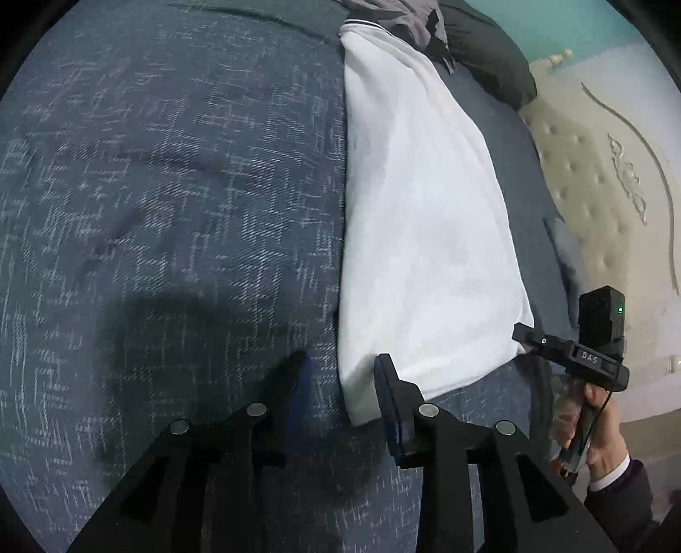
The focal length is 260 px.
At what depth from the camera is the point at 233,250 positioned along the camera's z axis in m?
0.106

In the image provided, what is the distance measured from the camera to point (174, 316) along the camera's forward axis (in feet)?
0.286

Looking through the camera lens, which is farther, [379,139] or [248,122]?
[379,139]

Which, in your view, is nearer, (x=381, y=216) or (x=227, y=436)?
(x=227, y=436)

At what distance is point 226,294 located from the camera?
0.102 metres

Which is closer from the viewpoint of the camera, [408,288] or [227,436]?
[227,436]

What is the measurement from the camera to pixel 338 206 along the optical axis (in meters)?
0.143

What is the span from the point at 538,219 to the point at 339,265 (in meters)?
0.592

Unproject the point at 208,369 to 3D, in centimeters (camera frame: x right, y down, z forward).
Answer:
(-5.4, 3.2, 9.2)

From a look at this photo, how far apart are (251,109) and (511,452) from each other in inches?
7.34

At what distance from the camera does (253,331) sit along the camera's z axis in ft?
0.350

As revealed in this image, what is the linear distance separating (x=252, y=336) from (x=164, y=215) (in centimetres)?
6.4

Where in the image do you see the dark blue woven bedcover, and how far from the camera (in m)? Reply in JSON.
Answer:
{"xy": [170, 191], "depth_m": 0.088}

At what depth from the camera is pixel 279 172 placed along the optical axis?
4.83 inches

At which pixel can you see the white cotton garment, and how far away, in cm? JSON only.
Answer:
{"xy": [425, 221], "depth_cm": 16.6}

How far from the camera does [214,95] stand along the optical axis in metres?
0.100

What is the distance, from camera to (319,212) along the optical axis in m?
0.135

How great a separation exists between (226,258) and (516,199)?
49.0 centimetres

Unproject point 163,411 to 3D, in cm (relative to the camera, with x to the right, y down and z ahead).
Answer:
(-6.9, 4.8, 7.6)
